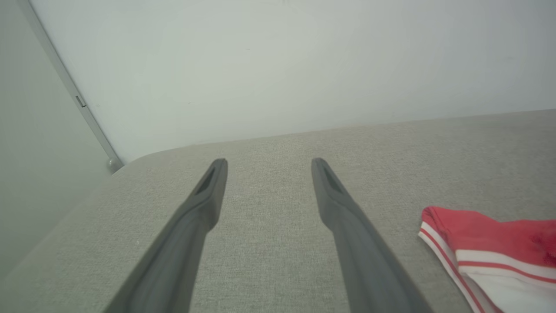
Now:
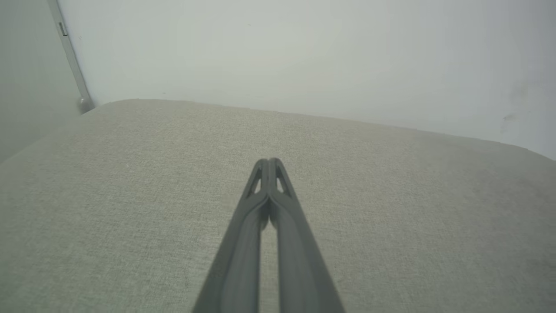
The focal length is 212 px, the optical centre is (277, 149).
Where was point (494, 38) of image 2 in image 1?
out of view
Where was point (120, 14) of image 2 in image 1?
[127, 75]
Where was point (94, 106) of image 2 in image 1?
[122, 165]
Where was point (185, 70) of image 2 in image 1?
[197, 112]
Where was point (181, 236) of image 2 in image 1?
out of view
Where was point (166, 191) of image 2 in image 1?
hidden
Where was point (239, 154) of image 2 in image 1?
[258, 202]
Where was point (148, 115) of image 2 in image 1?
[161, 171]
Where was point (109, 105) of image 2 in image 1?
[127, 167]
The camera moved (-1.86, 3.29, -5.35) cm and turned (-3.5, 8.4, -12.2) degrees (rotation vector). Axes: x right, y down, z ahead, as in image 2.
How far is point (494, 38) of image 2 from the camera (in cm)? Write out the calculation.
Same point in image 1: out of view, so can't triangulate
Estimated depth ≈ 53.7 cm
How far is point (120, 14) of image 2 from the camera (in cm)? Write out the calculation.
Same point in image 1: (127, 75)
Lens distortion: too large to triangulate
Estimated depth ≈ 57.2 cm
